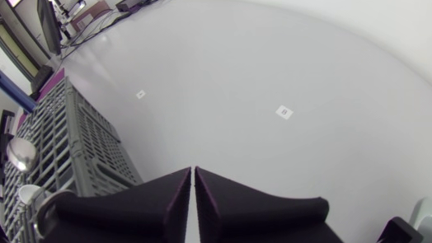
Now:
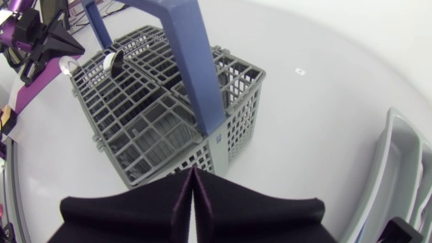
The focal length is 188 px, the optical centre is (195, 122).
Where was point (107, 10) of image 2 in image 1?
[102, 25]
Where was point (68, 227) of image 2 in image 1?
on the gripper
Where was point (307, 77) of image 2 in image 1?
[295, 122]
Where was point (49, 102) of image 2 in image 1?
hidden
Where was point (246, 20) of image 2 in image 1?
[226, 27]
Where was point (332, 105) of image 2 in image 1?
[327, 178]
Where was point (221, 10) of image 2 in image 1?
[202, 17]
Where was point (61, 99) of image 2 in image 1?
hidden
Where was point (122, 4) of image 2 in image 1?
[116, 17]
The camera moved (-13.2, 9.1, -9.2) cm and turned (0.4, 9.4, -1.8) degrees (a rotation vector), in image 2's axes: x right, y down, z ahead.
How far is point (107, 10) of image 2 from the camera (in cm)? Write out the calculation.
Same point in image 1: (102, 25)
Lens distortion: too large to triangulate
Depth by eye ≈ 86.6 cm
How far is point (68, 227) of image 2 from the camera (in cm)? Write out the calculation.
Same point in image 1: it moves with the camera, so can't triangulate
Depth by eye ≈ 3.8 cm
